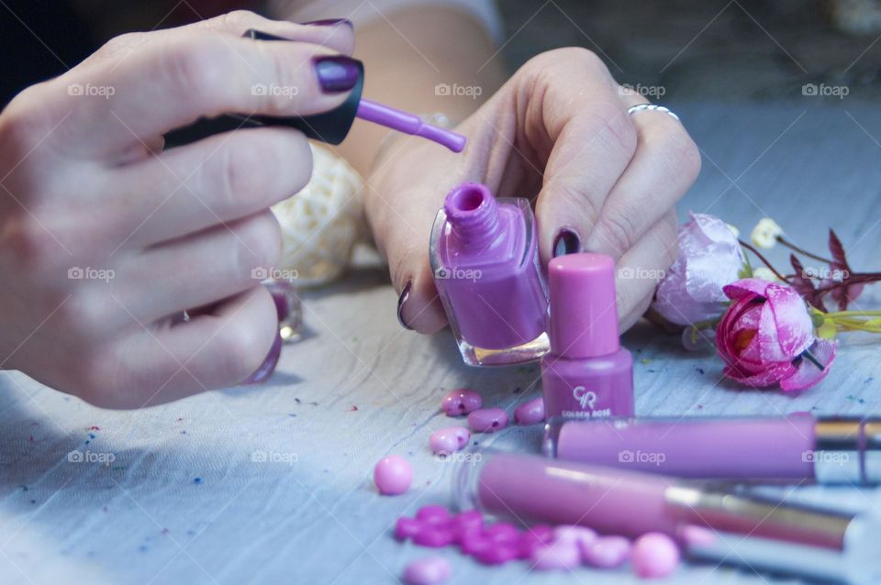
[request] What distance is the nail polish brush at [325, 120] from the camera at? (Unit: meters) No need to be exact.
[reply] The camera is 0.38 meters from the nail polish brush at [325, 120].
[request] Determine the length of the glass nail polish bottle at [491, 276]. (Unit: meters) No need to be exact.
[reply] It comes to about 0.05 meters.
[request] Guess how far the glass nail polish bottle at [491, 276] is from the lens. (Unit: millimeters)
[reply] The depth is 423 millimeters.
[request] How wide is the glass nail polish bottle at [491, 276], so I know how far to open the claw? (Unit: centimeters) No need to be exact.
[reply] I'd estimate 3 centimeters.
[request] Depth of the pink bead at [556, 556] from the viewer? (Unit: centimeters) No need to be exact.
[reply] Estimated at 36 centimeters.
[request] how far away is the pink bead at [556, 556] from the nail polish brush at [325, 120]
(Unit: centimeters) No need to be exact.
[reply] ~12 centimeters
